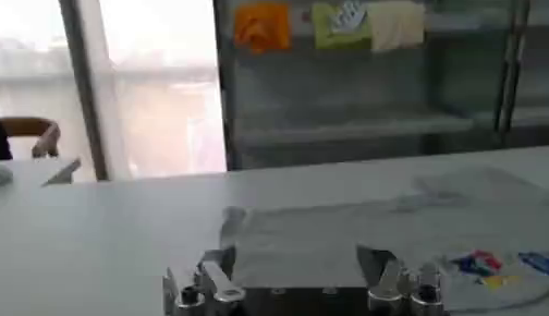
- I'd like to know the distance between point (232, 201) and point (424, 219). Use cm. Answer in JSON.
- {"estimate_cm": 30.3}
- is the camera less than 110cm away from point (130, 214)
Answer in JSON.
- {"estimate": true}
- Can you tell how far point (232, 201) is from the camera (cm)? Answer in JSON.
- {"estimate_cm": 60.8}
- Depth check: is point (489, 307) in front of point (456, 111) from the camera's point of view? Answer in JSON.
- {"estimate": true}
- distance camera point (271, 9)
Use cm. Answer in JSON.
- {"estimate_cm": 117.1}
- State how much farther from the camera point (145, 174) is than point (424, 219). Use cm. Answer in JSON.
- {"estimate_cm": 140.4}
